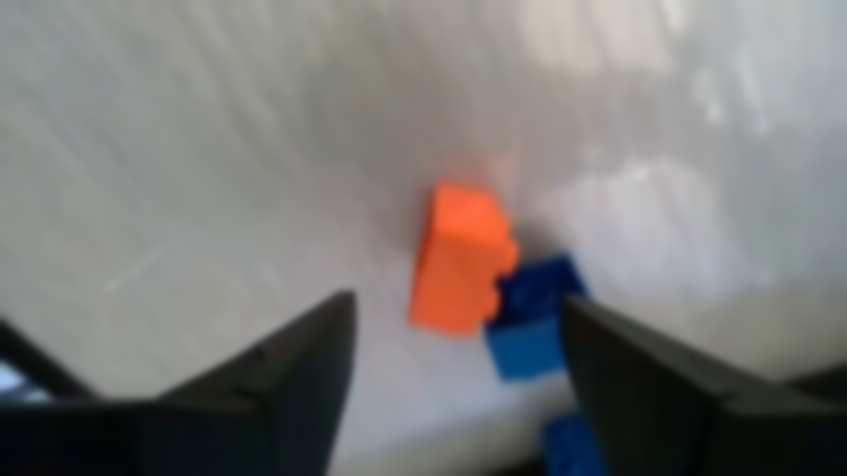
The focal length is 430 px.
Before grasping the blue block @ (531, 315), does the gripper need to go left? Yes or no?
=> no
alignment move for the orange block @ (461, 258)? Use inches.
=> Move 0.0 inches left and 0.5 inches up to align with the orange block @ (461, 258).
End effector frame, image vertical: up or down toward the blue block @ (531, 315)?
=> That's a move down.
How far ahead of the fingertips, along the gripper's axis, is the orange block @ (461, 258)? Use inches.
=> Close to 0.3 inches.
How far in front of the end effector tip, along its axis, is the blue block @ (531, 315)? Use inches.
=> 0.6 inches along the approach axis.
